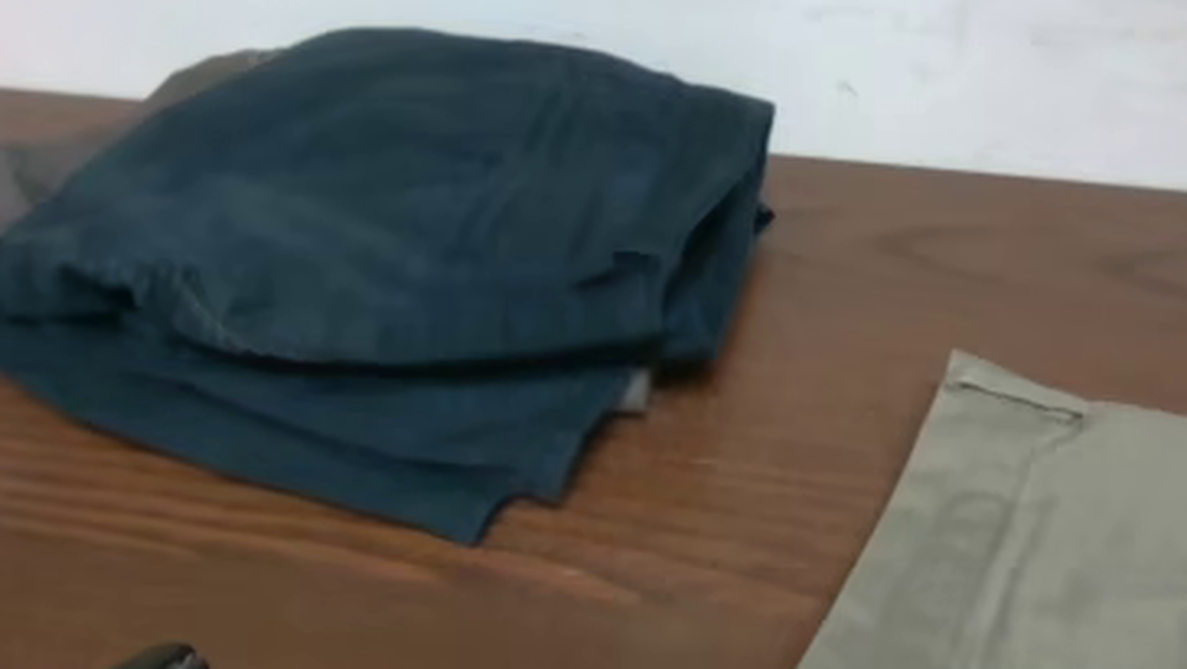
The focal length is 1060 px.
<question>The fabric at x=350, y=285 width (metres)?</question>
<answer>0.252</answer>
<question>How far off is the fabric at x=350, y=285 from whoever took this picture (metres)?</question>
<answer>0.384</answer>
